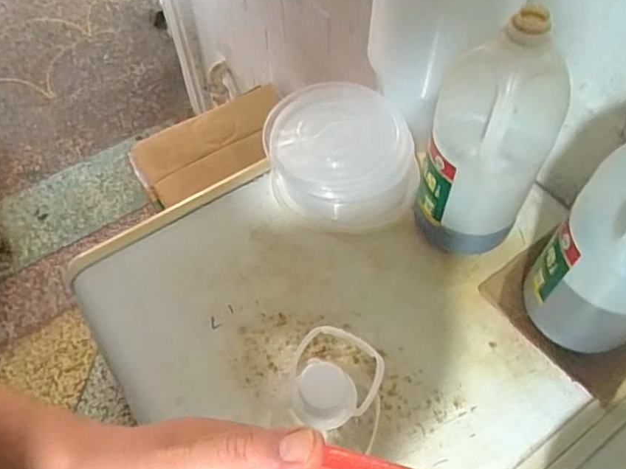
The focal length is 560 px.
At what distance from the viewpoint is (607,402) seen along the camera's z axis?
0.554 m

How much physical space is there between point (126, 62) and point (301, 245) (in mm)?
2353

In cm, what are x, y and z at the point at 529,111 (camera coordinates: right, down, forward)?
(18.4, -10.4, 47.2)

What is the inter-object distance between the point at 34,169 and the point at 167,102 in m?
0.574

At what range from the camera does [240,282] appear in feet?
2.057

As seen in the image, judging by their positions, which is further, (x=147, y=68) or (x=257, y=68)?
(x=147, y=68)

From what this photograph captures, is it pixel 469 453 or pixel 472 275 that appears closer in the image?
pixel 469 453

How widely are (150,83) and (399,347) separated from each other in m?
2.129

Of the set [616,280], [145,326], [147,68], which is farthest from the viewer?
[147,68]

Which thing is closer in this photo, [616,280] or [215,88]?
[616,280]

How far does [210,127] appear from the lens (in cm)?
120.8

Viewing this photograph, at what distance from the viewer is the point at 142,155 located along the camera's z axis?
1.188 meters

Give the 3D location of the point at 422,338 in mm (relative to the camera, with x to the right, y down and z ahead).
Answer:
(117, 111, 593)

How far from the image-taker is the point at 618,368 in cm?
57.1

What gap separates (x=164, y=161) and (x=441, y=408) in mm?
829

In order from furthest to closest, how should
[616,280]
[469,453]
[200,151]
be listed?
[200,151], [469,453], [616,280]

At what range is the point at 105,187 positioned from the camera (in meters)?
1.993

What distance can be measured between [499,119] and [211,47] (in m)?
1.305

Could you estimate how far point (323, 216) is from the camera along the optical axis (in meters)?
0.639

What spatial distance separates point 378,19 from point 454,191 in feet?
0.665

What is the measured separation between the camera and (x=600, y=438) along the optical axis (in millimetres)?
537

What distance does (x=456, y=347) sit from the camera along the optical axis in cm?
58.7

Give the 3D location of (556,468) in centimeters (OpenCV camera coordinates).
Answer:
(23.0, 22.1, 52.5)
